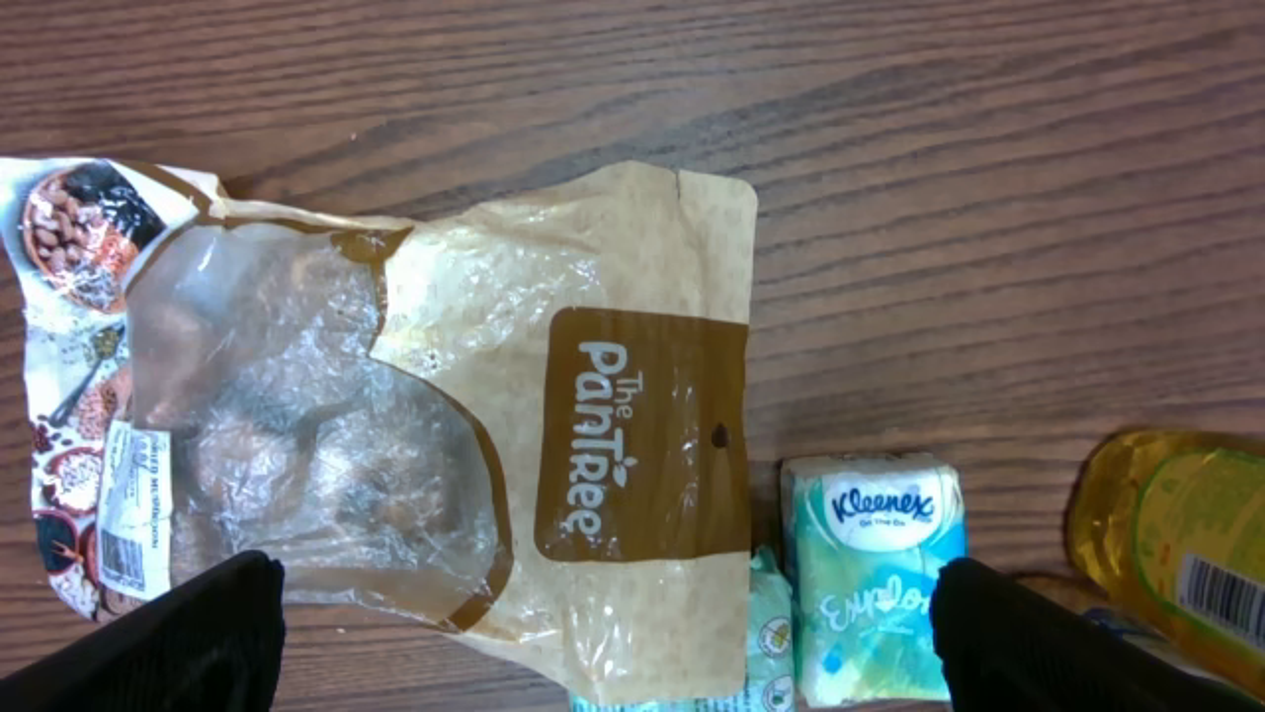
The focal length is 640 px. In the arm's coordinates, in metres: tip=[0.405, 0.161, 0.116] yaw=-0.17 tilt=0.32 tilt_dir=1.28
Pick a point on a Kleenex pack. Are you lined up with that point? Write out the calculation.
Kleenex pack: at (872, 507)
Where the gripper would land: (616, 447)
Offset right in the image ≈ 0.078 m
Offset up in the image ≈ -0.022 m
Image right, in the arm's axes = (cos(yaw), sin(yaw)) = (cos(-0.17), sin(-0.17)) = (0.986, -0.169)
Image up, in the arm's axes = (-sin(yaw), cos(yaw)) = (0.169, 0.986)
Move = offset right × image right + offset up × image up = 0.078 × (0.986, -0.169) + (-0.022) × (0.169, 0.986) = (0.073, -0.035) m
Goal = tip + move = (0.405, 0.161) + (0.073, -0.035) = (0.478, 0.126) m
Length of the move = √(0.073² + (-0.035)²) = 0.081 m
Lined up (within 0.02 m)? 0.081 ≥ 0.02, so no
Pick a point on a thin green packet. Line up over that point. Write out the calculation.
Thin green packet: at (771, 623)
Where the gripper would land: (616, 447)
Offset right in the image ≈ 0.048 m
Offset up in the image ≈ -0.058 m
Image right, in the arm's axes = (cos(yaw), sin(yaw)) = (cos(-0.17), sin(-0.17)) = (0.986, -0.169)
Image up, in the arm's axes = (-sin(yaw), cos(yaw)) = (0.169, 0.986)
Move = offset right × image right + offset up × image up = 0.048 × (0.986, -0.169) + (-0.058) × (0.169, 0.986) = (0.038, -0.065) m
Goal = tip + move = (0.405, 0.161) + (0.038, -0.065) = (0.443, 0.096) m
Length of the move = √(0.038² + (-0.065)²) = 0.075 m
Lined up before moving (within 0.02 m)? 0.075 ≥ 0.02, so no
